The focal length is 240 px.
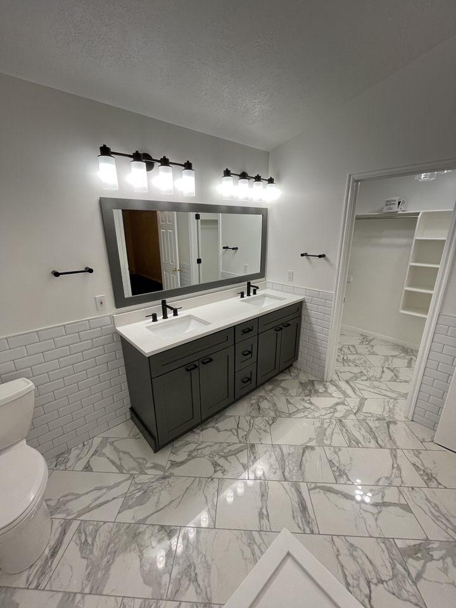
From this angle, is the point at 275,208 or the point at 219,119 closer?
the point at 219,119

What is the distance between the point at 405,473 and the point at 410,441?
1.11ft

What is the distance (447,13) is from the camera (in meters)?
1.23

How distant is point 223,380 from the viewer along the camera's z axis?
80.0 inches

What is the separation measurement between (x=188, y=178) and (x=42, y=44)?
3.20ft

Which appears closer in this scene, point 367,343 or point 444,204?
point 444,204

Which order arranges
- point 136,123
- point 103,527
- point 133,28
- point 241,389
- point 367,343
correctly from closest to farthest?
point 133,28, point 103,527, point 136,123, point 241,389, point 367,343

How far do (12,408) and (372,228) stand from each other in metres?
4.13

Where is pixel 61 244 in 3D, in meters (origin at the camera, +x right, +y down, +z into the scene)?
(-1.07, -0.38, 1.57)

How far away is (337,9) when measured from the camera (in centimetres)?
117

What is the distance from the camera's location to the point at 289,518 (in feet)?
4.66

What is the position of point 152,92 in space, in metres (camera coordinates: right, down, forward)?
(-0.47, -1.33, 1.53)

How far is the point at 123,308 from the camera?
6.22 ft

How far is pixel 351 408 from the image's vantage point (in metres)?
2.26

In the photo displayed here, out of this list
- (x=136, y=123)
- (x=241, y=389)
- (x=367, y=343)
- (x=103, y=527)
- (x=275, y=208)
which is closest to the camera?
(x=103, y=527)

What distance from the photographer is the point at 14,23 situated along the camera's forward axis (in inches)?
39.7

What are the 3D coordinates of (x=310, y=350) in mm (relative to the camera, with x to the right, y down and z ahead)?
(908, 511, 2682)

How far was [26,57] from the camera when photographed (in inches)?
46.3

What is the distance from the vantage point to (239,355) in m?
2.10

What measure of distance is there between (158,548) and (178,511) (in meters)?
0.19

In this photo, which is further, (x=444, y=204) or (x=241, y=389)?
(x=444, y=204)

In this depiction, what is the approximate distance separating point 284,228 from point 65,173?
193 cm

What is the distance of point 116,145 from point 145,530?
93.3 inches
